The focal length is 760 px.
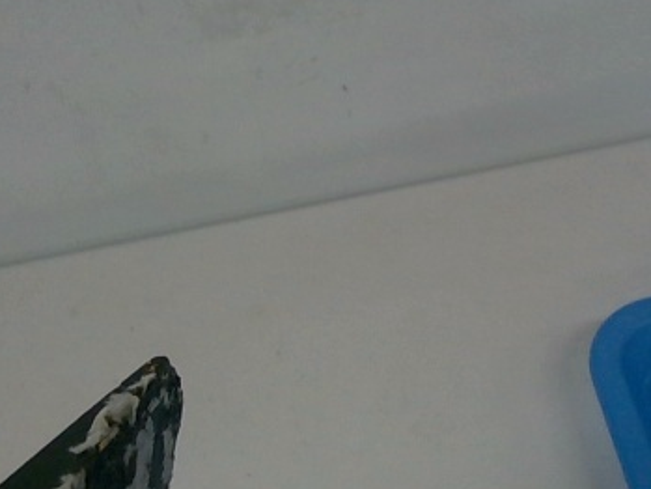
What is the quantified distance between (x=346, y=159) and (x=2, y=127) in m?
0.22

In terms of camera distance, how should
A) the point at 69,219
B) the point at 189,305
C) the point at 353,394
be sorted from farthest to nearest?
the point at 69,219
the point at 189,305
the point at 353,394

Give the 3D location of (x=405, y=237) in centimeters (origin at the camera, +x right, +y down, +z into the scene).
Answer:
(4.9, -0.4, 45.5)

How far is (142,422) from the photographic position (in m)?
0.09

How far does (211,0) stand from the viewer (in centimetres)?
46.2

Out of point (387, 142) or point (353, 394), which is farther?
point (387, 142)

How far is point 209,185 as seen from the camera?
0.52 meters

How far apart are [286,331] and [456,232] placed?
0.11 metres

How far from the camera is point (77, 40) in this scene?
480 mm

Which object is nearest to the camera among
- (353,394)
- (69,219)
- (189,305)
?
(353,394)

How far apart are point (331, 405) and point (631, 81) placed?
0.922 ft

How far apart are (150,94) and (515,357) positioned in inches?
11.11

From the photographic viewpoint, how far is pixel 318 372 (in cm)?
40.3

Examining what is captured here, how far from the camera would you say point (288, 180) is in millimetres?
517

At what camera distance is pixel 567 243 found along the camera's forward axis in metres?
0.42

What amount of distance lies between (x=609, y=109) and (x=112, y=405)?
1.486 feet

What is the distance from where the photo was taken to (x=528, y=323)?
15.16 inches

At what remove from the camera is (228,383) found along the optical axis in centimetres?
41.5

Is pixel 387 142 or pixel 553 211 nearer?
pixel 553 211

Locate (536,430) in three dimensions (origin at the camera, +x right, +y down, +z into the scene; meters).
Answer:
(0.097, 0.085, 0.342)

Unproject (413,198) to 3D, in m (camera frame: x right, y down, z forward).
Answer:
(0.056, -0.029, 0.477)

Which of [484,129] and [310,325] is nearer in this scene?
[310,325]

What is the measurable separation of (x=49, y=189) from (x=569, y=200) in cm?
34.0
